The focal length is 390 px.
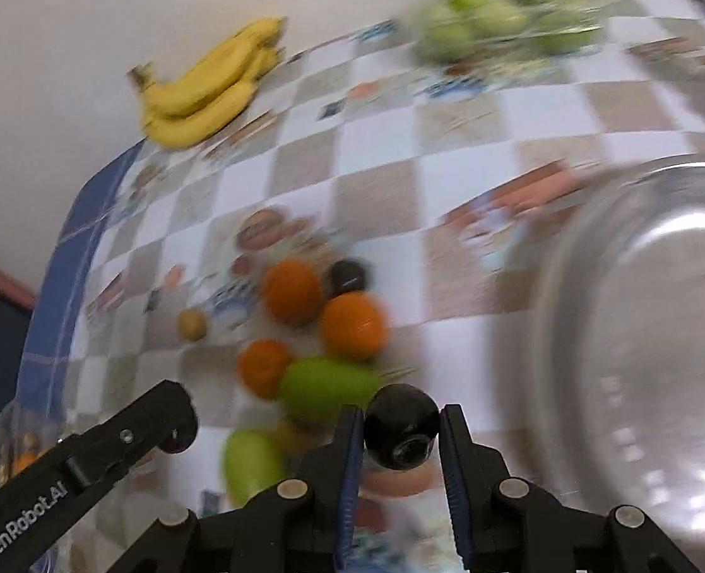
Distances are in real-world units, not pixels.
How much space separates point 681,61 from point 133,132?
74.4 centimetres

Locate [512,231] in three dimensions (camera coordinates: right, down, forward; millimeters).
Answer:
(92, -33, 210)

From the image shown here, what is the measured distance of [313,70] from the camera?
0.39m

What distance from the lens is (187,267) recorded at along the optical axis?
0.33 m

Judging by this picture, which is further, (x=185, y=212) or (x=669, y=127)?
(x=185, y=212)

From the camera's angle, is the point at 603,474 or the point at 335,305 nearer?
the point at 603,474

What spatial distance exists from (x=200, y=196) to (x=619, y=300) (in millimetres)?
371

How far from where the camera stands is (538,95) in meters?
0.24

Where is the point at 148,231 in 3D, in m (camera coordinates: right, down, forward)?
(-0.233, -0.065, 0.395)

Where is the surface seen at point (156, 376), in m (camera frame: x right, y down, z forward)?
(-0.170, 0.073, 0.296)

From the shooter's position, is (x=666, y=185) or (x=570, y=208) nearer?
(x=666, y=185)

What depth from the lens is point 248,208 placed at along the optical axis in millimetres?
323

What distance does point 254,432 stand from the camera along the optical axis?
0.20 m

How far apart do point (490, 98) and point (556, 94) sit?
5.3 centimetres

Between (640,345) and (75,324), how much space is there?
0.58 m

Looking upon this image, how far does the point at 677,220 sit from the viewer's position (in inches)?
6.26

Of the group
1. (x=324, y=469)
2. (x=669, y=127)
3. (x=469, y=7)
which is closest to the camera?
(x=324, y=469)

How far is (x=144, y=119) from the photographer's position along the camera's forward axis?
42.9 centimetres

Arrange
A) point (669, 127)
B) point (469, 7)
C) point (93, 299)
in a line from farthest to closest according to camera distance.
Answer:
1. point (93, 299)
2. point (469, 7)
3. point (669, 127)

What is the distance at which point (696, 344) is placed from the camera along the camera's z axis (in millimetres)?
137

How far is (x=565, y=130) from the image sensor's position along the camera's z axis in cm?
22.2

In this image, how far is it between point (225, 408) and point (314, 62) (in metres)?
0.38

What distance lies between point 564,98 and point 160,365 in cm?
38.6
